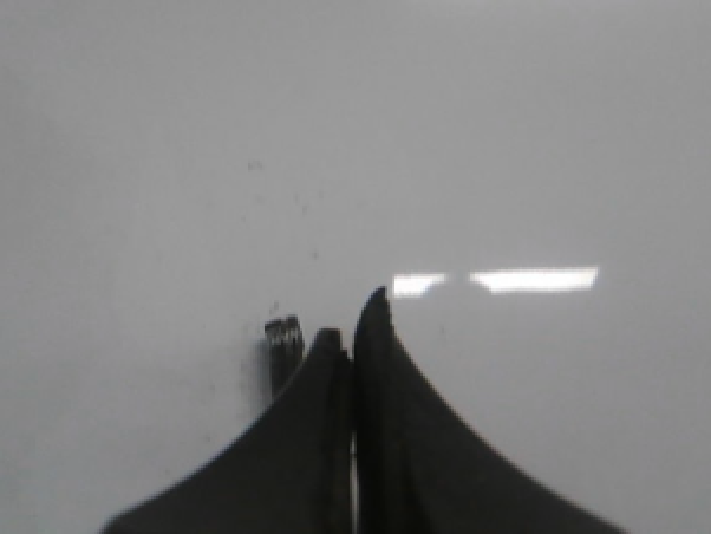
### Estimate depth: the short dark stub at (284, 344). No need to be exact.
Roughly 340 mm.

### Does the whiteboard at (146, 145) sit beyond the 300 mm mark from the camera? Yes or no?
Yes

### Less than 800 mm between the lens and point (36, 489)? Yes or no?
Yes

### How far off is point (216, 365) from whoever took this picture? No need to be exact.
366 mm.

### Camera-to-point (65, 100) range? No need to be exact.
That's 377 mm.

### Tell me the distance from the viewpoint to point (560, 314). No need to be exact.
373 mm, roughly.

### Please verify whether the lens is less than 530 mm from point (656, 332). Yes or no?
Yes

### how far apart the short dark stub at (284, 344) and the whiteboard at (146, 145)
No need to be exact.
They're about 152 mm apart.

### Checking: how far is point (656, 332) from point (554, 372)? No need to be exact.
67 mm

